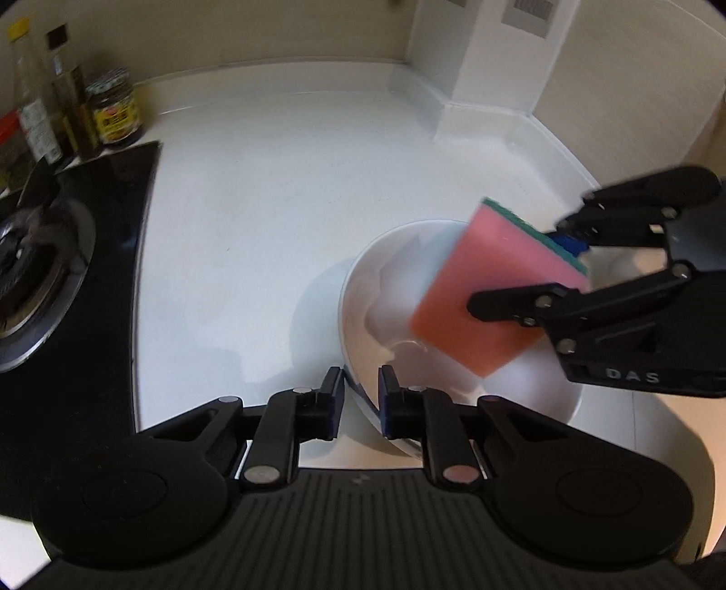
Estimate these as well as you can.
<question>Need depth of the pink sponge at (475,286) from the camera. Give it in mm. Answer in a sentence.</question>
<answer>The camera is separated from the pink sponge at (475,286) by 179mm.</answer>
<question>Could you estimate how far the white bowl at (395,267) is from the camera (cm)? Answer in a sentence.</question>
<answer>Along the camera's viewing axis, the white bowl at (395,267) is 21.1cm out.</answer>
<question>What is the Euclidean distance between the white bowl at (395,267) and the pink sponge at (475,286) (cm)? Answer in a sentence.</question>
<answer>The distance separating the white bowl at (395,267) and the pink sponge at (475,286) is roughly 5.3cm.</answer>
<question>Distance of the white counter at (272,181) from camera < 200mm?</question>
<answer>No</answer>
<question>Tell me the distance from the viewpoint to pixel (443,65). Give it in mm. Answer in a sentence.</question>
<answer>Looking through the camera, pixel (443,65) is about 359mm away.</answer>
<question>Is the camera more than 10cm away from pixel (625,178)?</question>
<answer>Yes</answer>
